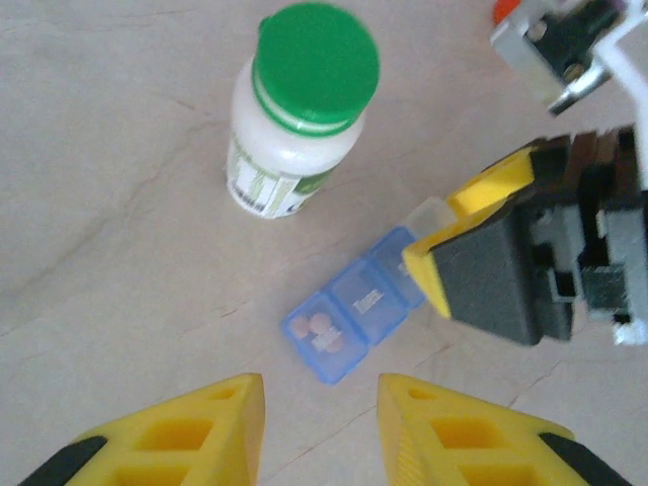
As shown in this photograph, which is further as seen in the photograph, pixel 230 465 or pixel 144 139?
pixel 144 139

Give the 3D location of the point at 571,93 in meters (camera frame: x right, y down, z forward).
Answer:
(0.089, -0.053, 0.138)

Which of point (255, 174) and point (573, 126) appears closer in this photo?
point (255, 174)

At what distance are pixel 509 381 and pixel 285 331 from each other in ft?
0.465

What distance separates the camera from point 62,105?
201 millimetres

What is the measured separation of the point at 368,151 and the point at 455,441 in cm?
19.4

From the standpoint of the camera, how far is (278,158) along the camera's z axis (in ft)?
0.463

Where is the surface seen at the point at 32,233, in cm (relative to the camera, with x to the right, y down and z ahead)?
(-13.5, -0.5, 18.7)

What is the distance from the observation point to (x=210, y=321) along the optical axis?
7.89 inches

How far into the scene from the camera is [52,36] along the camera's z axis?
20.6 centimetres

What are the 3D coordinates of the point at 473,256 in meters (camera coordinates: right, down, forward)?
(0.062, 0.005, 0.158)

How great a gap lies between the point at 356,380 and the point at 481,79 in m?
0.221

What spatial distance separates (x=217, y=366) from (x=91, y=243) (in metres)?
0.086

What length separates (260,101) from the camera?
5.00 inches

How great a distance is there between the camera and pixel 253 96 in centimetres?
13.1

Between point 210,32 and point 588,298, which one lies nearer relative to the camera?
point 588,298

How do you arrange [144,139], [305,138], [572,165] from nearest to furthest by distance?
[305,138] → [572,165] → [144,139]

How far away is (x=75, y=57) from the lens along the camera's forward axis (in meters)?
0.207

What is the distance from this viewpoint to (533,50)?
13.6cm

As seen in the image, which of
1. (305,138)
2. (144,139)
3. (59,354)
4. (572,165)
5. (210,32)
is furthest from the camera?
(210,32)

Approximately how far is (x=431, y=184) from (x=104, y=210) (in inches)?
7.36

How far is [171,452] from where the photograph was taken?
61mm

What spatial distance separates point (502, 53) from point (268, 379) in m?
0.177
